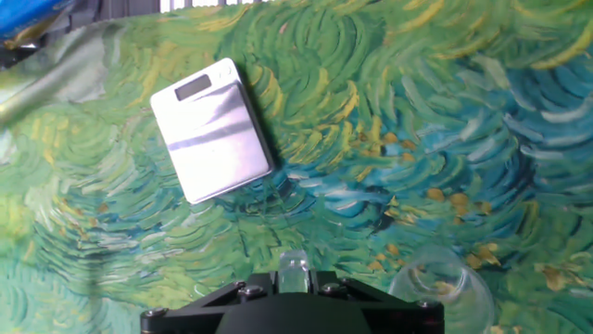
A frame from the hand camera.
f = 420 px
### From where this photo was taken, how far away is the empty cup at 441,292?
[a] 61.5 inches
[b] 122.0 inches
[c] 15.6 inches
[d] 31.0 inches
c

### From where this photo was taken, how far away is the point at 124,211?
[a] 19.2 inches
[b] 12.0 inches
a

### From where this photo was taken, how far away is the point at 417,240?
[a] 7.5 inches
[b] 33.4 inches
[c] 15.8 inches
c

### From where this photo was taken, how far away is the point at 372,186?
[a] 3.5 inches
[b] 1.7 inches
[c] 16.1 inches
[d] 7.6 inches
c

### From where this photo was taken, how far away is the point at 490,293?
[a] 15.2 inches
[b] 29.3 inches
a

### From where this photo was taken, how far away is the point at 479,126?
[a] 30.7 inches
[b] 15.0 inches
b

